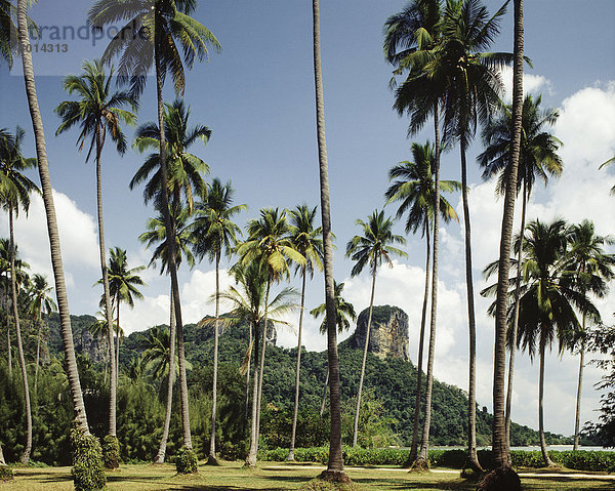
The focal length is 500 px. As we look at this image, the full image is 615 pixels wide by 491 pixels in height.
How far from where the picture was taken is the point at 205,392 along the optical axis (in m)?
43.4

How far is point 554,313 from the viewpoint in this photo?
88.4 ft

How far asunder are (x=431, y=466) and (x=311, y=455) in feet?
31.7

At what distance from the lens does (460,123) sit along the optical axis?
2005cm

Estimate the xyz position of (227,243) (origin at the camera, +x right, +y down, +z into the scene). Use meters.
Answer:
(-4.94, -0.13, 30.64)

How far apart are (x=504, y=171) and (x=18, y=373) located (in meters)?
28.9

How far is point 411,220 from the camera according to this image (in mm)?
28875

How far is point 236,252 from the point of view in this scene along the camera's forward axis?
96.0 ft

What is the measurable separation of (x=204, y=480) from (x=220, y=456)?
59.5 feet

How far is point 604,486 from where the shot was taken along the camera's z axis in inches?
586

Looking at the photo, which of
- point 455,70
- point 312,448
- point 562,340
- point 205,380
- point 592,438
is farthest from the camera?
point 205,380

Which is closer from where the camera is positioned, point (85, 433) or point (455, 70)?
point (85, 433)

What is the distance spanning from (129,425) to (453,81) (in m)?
25.6

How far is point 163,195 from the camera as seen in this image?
18906 millimetres

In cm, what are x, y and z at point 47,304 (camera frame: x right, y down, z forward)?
(-2316, 530, 4450)

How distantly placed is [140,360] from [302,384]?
19.3 m

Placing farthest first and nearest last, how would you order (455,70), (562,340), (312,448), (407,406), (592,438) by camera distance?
(407,406), (312,448), (562,340), (455,70), (592,438)

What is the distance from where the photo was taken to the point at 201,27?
18938 mm

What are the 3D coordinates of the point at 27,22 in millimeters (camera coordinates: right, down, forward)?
(-8240, -6568, 14672)

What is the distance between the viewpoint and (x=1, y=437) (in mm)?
26234

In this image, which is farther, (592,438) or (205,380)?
(205,380)

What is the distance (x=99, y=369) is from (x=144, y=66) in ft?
207

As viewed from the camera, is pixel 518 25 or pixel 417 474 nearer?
pixel 518 25
